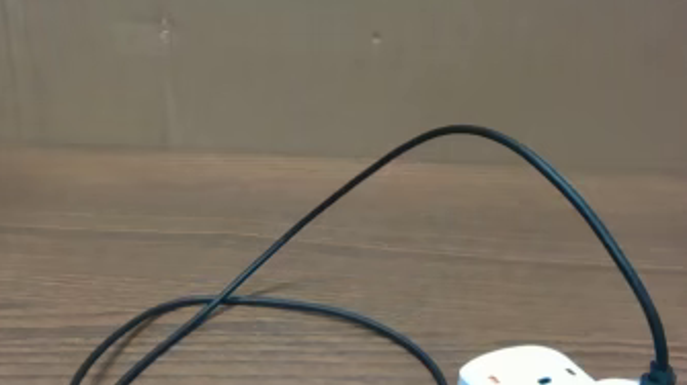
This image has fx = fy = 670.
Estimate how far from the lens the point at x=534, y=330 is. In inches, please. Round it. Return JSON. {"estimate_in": 16}
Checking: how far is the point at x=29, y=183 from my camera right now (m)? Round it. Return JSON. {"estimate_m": 0.56}
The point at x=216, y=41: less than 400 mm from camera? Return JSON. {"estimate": false}
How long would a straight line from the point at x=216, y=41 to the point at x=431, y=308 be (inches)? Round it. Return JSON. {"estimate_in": 12}
